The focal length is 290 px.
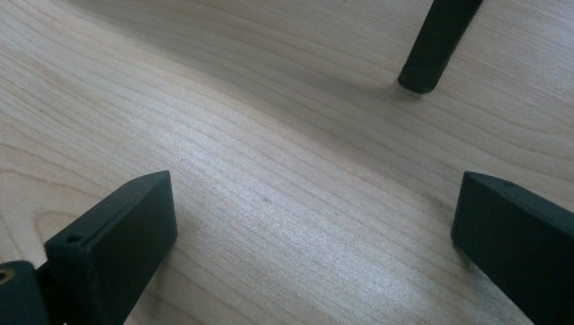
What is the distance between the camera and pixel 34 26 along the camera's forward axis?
0.452 ft

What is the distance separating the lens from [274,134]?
0.112 meters

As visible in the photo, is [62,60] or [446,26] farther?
[62,60]

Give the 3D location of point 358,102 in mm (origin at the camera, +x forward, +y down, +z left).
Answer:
(120, -25, -29)

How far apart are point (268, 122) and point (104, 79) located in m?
0.073

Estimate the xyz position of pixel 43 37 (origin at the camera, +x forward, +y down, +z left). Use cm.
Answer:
(13.5, -5.8, 11.2)

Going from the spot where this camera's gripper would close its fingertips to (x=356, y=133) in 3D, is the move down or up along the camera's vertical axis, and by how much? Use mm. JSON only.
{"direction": "up", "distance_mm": 20}

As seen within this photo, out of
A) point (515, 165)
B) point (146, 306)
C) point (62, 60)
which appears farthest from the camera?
point (62, 60)

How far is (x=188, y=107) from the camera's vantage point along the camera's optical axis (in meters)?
0.117

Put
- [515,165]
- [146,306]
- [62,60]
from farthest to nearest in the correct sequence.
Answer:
[62,60]
[515,165]
[146,306]

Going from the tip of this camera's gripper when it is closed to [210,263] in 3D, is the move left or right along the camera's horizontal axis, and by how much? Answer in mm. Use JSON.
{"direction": "left", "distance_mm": 32}

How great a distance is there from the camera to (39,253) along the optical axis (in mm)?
88

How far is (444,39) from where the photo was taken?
10.0cm

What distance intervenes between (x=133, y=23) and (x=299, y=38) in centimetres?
8.0

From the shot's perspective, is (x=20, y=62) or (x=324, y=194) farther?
(x=20, y=62)

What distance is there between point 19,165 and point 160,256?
7.2 centimetres

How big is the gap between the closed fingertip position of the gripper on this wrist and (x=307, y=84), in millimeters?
43

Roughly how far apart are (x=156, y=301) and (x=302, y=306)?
0.042 meters

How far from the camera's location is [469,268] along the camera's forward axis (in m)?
0.090

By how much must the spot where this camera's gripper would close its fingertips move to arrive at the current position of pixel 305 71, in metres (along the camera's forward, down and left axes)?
(0.015, -0.048, 0.001)

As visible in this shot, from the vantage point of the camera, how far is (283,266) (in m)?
0.090

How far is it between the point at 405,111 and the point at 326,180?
0.150ft

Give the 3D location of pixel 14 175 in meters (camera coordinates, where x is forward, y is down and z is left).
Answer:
(0.103, 0.004, 0.095)

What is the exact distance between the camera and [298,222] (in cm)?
9.6

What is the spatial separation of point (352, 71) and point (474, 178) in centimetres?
7.0

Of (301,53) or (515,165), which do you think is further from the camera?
(301,53)

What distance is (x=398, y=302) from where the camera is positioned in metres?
0.085
